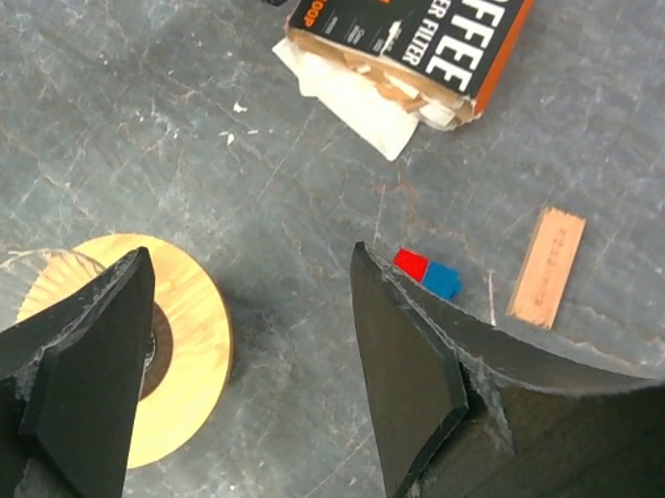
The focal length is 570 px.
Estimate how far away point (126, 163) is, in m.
0.428
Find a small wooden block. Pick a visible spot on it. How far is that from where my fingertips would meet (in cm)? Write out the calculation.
Where the fingertips would meet: pixel (251, 260), depth ≈ 15.0 cm
Small wooden block: pixel (544, 273), depth ≈ 35.2 cm
Ahead = object depth − fingertip depth = 35.2 − 15.0 = 20.2 cm
Right of the fingertips ≈ 18.0 cm
Down from the fingertips ≈ 3.2 cm
Distance = √(ahead² + right² + down²) = √(20.2² + 18.0² + 3.2²) = 27.2 cm
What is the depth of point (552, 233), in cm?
35.7
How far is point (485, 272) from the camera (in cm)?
37.1
